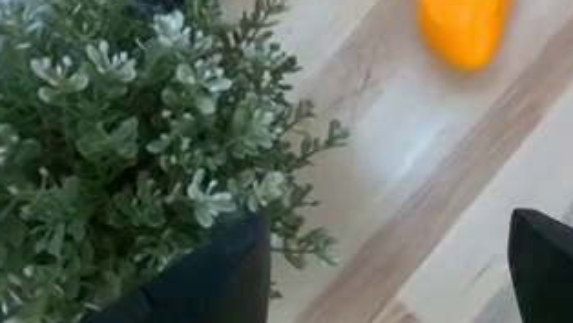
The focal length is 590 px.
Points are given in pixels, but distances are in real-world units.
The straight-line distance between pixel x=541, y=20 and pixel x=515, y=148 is 85 mm.
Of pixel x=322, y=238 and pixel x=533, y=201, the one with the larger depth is pixel x=533, y=201.
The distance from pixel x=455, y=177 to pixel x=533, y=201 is 49 mm.
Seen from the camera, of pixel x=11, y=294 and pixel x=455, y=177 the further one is pixel x=455, y=177.
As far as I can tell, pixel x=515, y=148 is 354 mm from the camera.
